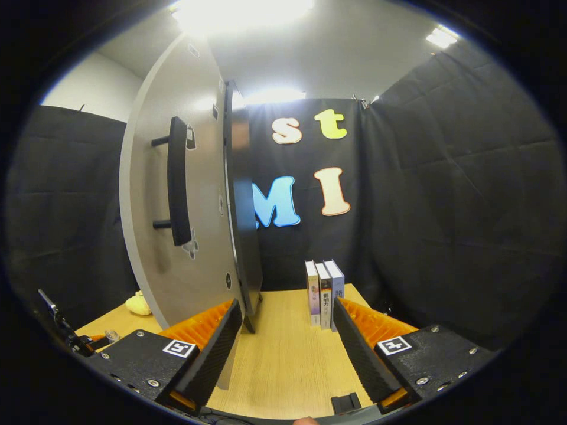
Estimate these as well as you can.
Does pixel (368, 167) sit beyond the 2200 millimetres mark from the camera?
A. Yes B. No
B. No
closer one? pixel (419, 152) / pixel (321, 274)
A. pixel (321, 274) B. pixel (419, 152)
A. pixel (321, 274)
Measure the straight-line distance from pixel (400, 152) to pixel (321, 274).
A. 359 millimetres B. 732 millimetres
B. 732 millimetres
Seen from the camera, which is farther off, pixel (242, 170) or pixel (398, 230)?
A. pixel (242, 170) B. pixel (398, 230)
B. pixel (398, 230)
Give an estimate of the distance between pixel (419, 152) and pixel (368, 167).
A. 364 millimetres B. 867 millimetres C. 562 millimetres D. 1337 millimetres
A. 364 millimetres
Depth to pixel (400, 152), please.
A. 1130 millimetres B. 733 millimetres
B. 733 millimetres
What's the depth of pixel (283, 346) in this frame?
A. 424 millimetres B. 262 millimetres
A. 424 millimetres
